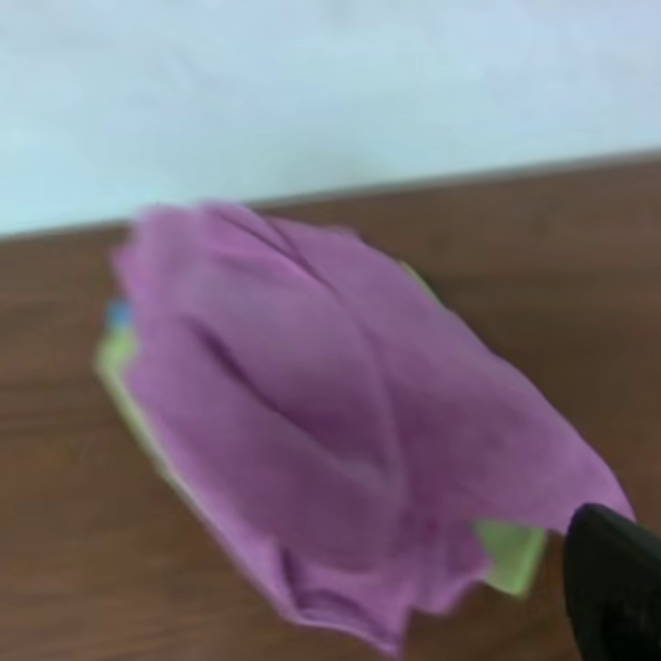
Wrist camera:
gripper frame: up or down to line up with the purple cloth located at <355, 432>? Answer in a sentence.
In the end effector's frame, the vertical direction toward the purple cloth located at <355, 432> is down.
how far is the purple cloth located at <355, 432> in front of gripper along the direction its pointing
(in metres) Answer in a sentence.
The axial distance from the jaws to the purple cloth located at <355, 432> is 0.135 m.
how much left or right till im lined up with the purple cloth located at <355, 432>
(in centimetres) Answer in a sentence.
Laterally, the purple cloth located at <355, 432> lies away from the gripper tips by 3.3 cm to the right.
